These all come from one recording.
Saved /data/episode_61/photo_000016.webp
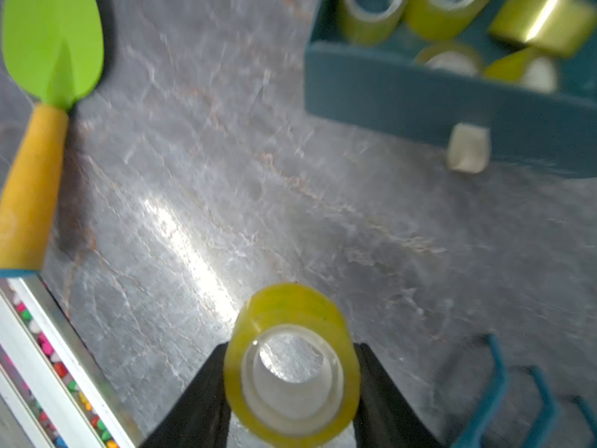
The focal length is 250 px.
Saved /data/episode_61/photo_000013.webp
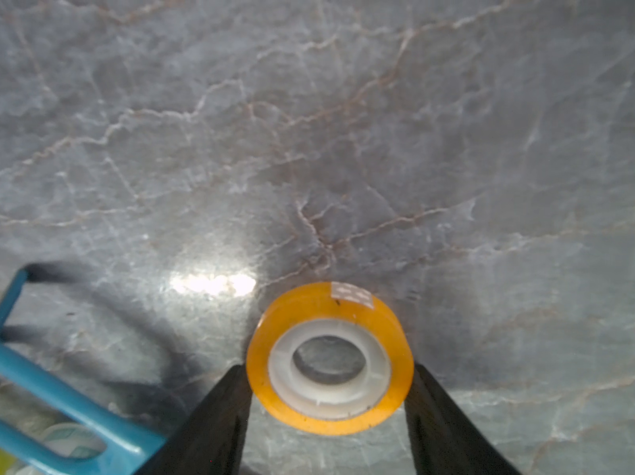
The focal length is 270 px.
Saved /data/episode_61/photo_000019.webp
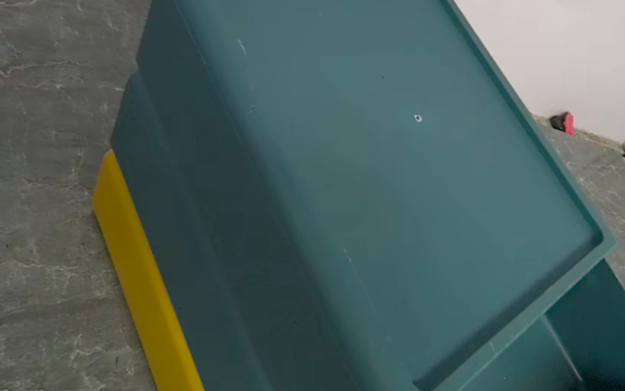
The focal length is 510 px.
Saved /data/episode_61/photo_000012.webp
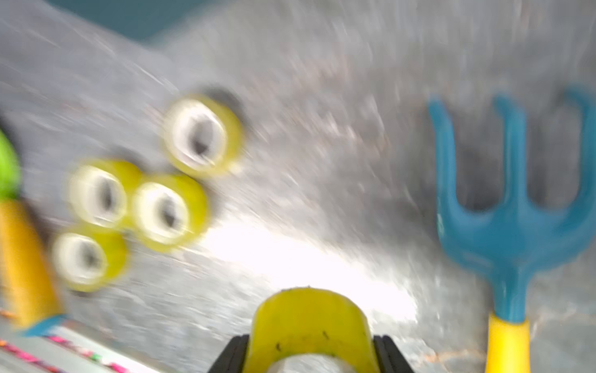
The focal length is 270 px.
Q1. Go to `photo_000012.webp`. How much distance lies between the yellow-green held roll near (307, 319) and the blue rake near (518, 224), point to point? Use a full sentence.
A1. Taking depth into account, the yellow-green held roll near (307, 319) and the blue rake near (518, 224) are 4.8 inches apart.

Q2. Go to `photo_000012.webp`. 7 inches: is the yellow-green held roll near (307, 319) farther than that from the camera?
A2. No.

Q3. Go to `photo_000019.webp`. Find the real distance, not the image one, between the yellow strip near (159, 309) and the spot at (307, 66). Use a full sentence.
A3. Measured point to point, the yellow strip near (159, 309) and the spot at (307, 66) are 6.6 inches apart.

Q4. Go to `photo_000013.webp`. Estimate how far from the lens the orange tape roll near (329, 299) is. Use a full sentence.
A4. The range from the camera to the orange tape roll near (329, 299) is 3.1 inches.

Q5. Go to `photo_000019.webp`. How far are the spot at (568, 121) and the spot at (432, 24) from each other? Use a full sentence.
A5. The spot at (568, 121) and the spot at (432, 24) sit about 23.2 inches from each other.

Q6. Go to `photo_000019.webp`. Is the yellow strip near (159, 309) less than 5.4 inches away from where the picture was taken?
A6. No.

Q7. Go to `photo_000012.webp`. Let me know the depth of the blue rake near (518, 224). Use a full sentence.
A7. The depth of the blue rake near (518, 224) is 5.1 inches.

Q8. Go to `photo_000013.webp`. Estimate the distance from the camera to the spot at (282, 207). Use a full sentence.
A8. Along the camera's viewing axis, the spot at (282, 207) is 3.1 inches out.

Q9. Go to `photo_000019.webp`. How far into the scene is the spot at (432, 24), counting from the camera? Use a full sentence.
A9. Seen from the camera, the spot at (432, 24) lies at a depth of 11.5 inches.

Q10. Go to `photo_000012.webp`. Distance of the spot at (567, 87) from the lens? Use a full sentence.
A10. The z-distance from the camera to the spot at (567, 87) is 5.5 inches.

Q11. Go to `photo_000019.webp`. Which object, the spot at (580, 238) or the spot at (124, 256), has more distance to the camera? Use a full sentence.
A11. Of the spot at (580, 238) and the spot at (124, 256), the one farther from the camera is the spot at (124, 256).

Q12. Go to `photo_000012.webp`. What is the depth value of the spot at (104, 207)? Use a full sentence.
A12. The distance between the lens and the spot at (104, 207) is 7.9 inches.

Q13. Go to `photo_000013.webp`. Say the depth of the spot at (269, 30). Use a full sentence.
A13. From where the picture was taken, the spot at (269, 30) is about 2.5 inches away.

